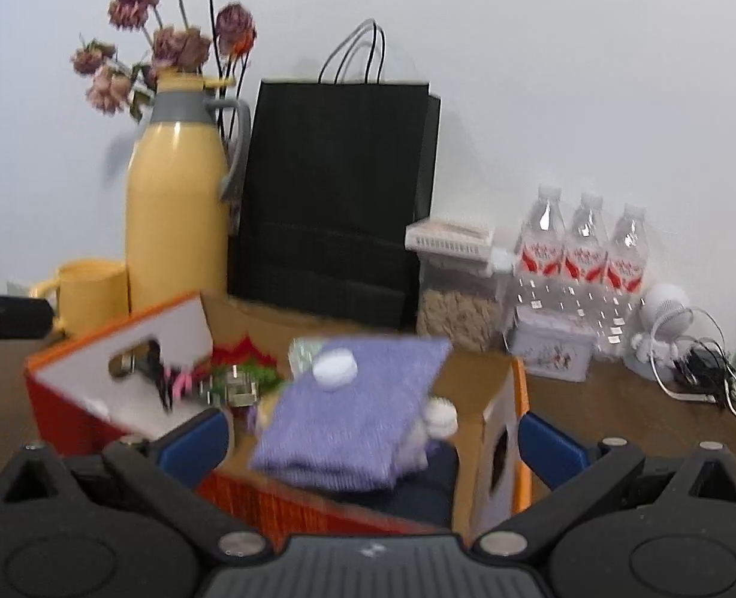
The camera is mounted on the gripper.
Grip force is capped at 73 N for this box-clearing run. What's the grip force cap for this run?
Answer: The grip force cap is 73 N.
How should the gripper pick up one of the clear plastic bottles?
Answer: Close on it gently around the body so the thin plastic doesn't crumple.
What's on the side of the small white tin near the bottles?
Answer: It has a small printed design with reddish details on a white background.
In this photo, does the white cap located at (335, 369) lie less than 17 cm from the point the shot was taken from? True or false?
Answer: false
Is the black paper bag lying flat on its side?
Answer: No, it's standing upright.
